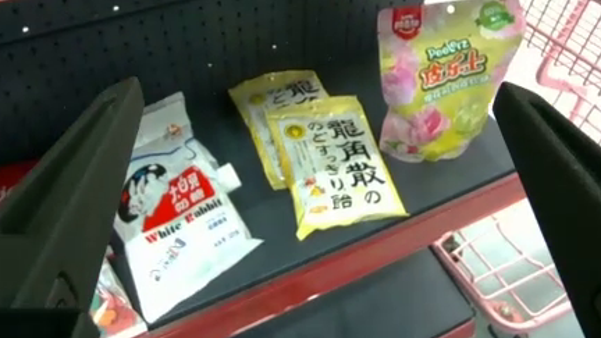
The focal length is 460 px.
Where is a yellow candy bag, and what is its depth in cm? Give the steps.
Pixel: (330, 156)
Edge pixels: (285, 176), (379, 152)
Span in the image = √((379 - 285)² + (176 - 152)²) = 97 px
Real span ≈ 12.5 cm
Depth = focal length · real span / span in the image = 460 · 12.5 / 97 = 59.3 cm
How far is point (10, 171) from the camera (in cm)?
56.9
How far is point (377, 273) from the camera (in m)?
0.891
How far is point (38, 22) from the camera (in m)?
0.508
